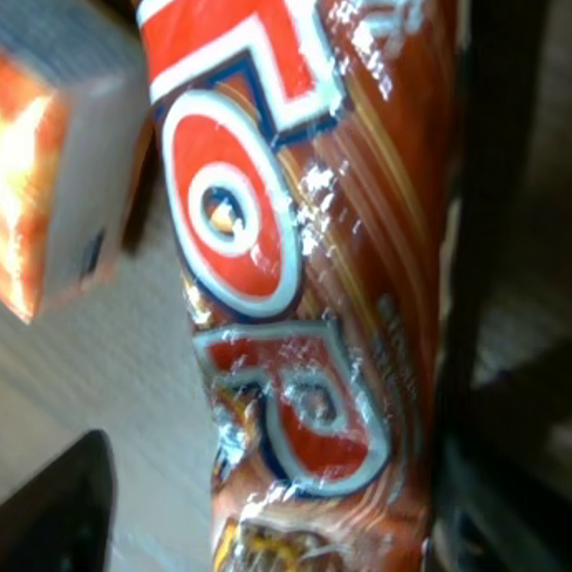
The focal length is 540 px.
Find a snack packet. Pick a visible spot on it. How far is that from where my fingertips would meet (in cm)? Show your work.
Where the fingertips would meet: pixel (266, 468), depth ≈ 9.5 cm
Snack packet: pixel (302, 60), depth ≈ 5.7 cm
Ahead = object depth − fingertip depth = 5.7 − 9.5 = -3.8 cm
Right of the fingertips ≈ 0.4 cm
Down from the fingertips ≈ -5.7 cm
Total distance = √(ahead² + right² + down²) = √((-3.8)² + 0.4² + (-5.7)²) = 6.9 cm
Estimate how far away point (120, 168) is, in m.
0.095
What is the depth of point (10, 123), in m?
0.077
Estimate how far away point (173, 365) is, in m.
0.128
